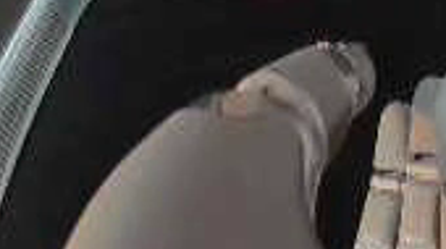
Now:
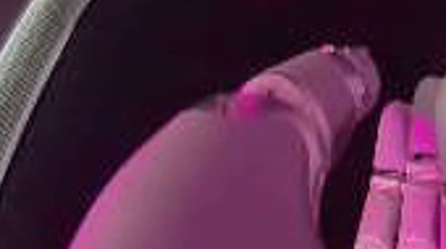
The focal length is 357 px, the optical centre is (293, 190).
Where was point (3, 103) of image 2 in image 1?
[6, 107]
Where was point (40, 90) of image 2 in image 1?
[43, 92]
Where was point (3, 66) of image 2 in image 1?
[5, 70]
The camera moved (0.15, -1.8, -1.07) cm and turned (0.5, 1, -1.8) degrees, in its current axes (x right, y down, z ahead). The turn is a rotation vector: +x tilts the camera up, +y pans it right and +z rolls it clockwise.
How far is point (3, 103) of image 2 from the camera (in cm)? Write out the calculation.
In image 1: (6, 107)
Lens distortion: too large to triangulate
Estimated depth: about 133.7 cm
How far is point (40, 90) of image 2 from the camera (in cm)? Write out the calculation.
In image 1: (43, 92)
Lens distortion: too large to triangulate
Estimated depth: about 146.9 cm
